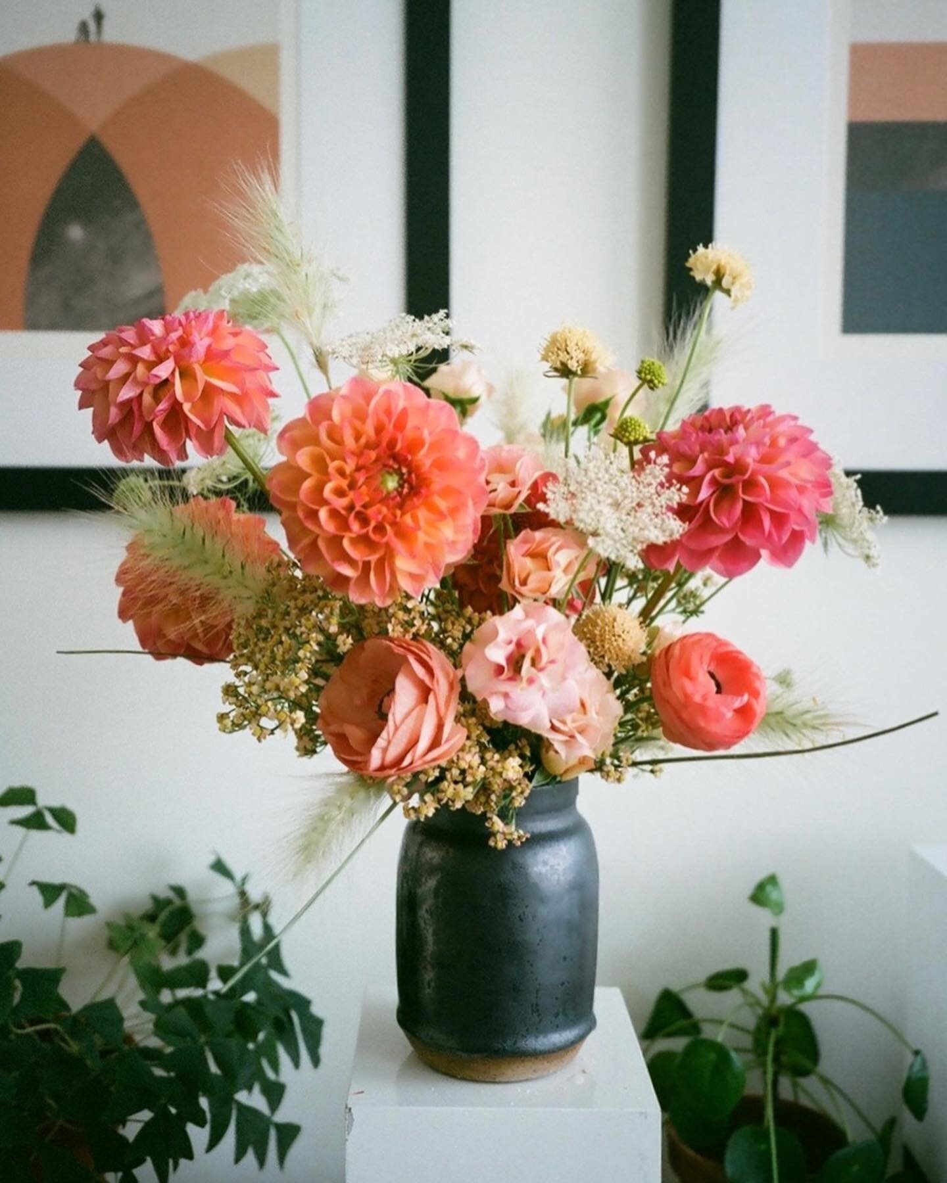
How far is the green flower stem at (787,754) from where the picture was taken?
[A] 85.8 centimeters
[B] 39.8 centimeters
[A] 85.8 centimeters
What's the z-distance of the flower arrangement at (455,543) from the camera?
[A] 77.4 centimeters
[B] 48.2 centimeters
[A] 77.4 centimeters
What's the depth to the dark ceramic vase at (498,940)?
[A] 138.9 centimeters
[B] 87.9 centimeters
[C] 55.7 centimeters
[B] 87.9 centimeters
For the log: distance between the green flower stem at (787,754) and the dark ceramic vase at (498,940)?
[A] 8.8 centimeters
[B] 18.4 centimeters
[B] 18.4 centimeters
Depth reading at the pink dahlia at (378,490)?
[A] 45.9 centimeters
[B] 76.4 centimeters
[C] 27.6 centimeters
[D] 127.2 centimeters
[B] 76.4 centimeters
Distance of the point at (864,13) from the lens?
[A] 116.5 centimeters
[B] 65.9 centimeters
[A] 116.5 centimeters
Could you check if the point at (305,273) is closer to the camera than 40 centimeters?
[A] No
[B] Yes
[A] No
